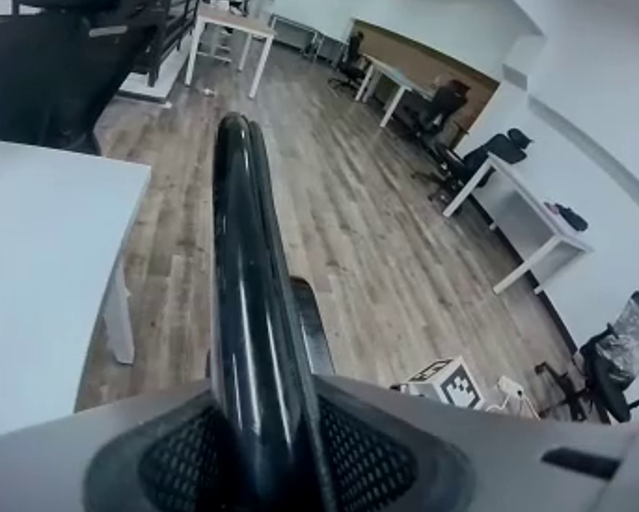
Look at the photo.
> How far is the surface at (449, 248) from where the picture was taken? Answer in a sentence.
The surface at (449, 248) sits about 2.37m away.
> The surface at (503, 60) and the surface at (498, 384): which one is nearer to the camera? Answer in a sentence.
It looks like the surface at (498, 384) is nearer.
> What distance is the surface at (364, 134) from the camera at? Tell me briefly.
3.44m or so.
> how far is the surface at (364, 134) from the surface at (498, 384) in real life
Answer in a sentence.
I get 3.04m.
